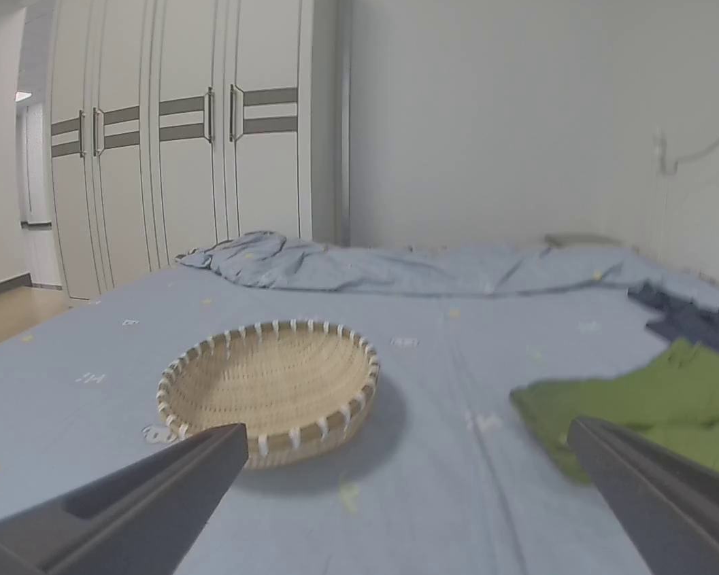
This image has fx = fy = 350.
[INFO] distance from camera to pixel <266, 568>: 248 mm
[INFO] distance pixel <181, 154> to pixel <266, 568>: 1589 mm
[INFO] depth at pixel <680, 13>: 816 mm
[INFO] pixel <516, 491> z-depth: 311 mm
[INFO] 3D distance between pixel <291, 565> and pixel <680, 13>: 2004 mm
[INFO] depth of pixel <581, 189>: 1686 mm
